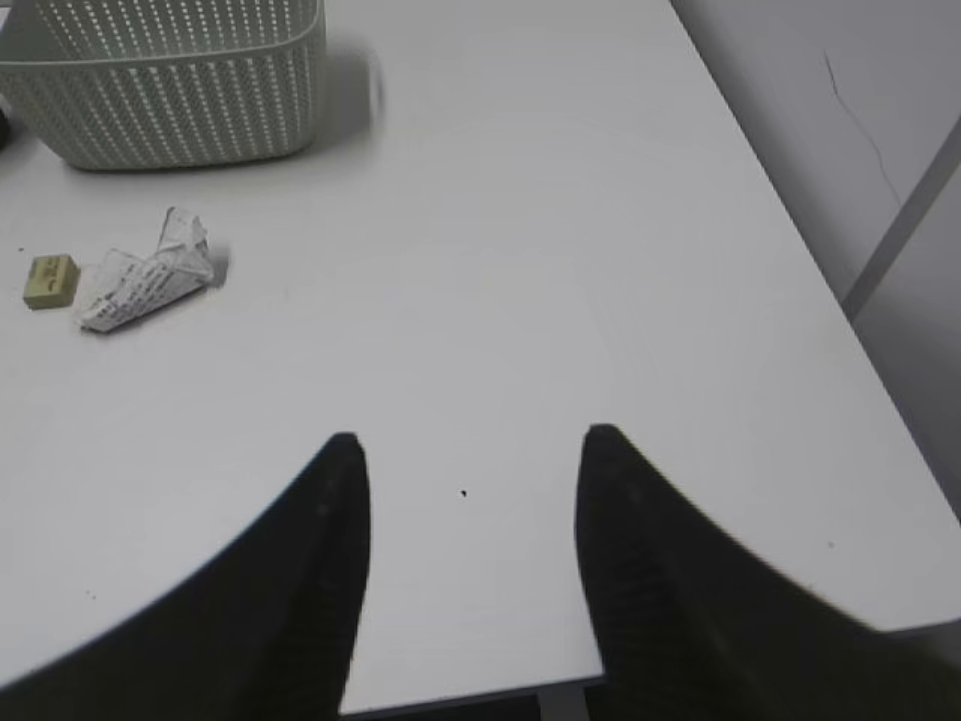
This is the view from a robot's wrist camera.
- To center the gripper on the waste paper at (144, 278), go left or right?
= left
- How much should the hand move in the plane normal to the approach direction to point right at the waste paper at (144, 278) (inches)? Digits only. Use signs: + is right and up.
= -7, -3
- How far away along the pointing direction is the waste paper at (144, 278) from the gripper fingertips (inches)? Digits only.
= 12
